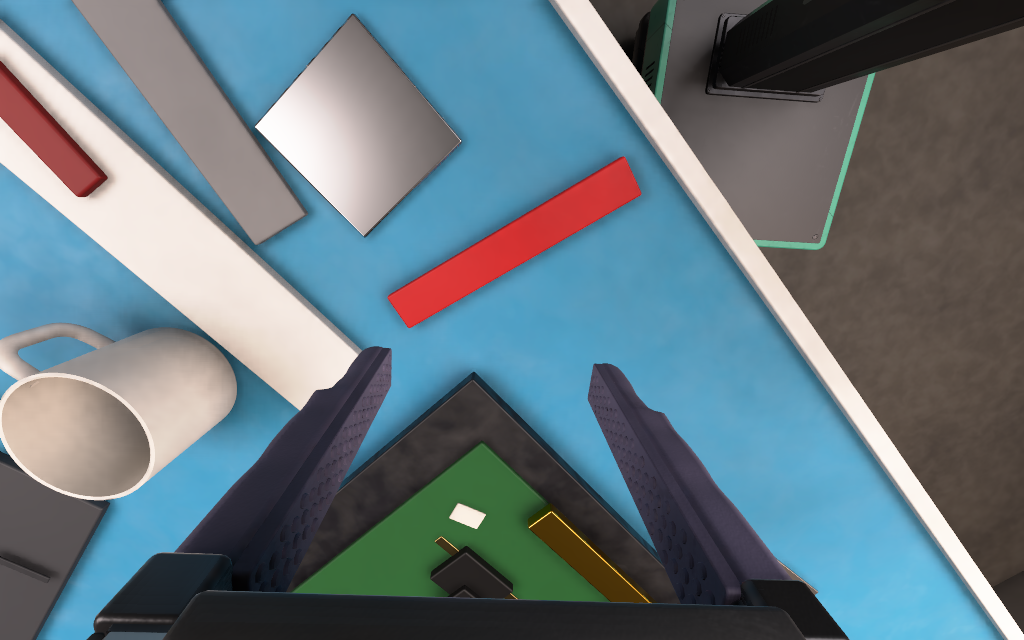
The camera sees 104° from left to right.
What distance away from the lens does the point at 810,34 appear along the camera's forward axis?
0.510 meters

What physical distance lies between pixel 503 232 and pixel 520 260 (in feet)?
0.086

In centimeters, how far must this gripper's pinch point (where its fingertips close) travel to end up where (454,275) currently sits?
18.1

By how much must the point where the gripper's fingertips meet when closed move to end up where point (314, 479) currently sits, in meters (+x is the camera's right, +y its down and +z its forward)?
(-0.036, 0.013, -0.076)

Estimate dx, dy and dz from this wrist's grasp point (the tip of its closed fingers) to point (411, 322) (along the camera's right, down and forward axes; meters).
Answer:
(-0.077, -0.020, 0.178)

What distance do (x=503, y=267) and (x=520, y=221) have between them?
0.128ft

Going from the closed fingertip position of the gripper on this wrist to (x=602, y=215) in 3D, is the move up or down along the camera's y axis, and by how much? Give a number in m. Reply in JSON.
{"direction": "up", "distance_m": 0.105}

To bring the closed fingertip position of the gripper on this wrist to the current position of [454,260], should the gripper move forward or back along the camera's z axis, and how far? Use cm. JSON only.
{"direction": "forward", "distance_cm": 16.3}

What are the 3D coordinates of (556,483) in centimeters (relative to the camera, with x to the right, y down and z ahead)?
(4.3, 15.6, 38.9)

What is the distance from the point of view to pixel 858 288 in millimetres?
1108

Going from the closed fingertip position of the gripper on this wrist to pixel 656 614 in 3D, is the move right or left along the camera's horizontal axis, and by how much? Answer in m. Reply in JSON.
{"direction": "right", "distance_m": 0.028}

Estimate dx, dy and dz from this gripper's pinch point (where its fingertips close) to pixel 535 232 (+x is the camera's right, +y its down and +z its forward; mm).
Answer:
(27, -92, 157)

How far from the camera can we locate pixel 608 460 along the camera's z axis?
0.403m

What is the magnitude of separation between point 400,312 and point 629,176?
0.213 m

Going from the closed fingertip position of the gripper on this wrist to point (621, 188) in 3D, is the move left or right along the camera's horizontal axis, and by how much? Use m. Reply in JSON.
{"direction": "right", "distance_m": 0.093}

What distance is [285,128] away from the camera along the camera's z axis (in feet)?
0.990

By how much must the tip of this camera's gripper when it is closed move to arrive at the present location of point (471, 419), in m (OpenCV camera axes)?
(-0.029, 0.067, 0.199)

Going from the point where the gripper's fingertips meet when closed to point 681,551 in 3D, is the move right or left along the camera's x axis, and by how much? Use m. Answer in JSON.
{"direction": "right", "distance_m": 0.045}

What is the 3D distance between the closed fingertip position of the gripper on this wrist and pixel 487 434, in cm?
22.0

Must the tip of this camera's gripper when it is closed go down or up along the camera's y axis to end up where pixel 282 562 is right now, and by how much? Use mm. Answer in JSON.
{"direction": "down", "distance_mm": 24}
